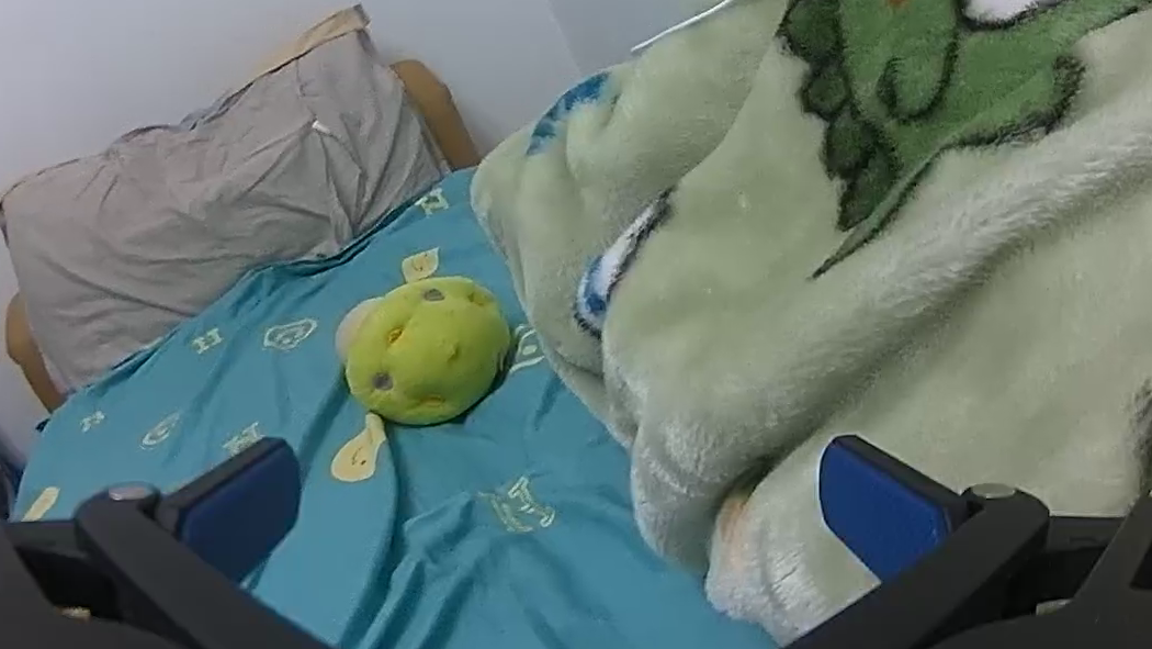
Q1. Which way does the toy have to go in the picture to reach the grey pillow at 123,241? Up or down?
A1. up

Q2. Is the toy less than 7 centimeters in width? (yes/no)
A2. no

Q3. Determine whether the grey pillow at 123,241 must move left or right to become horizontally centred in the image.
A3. right

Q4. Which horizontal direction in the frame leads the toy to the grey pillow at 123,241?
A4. left

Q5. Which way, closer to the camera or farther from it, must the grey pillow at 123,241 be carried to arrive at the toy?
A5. closer

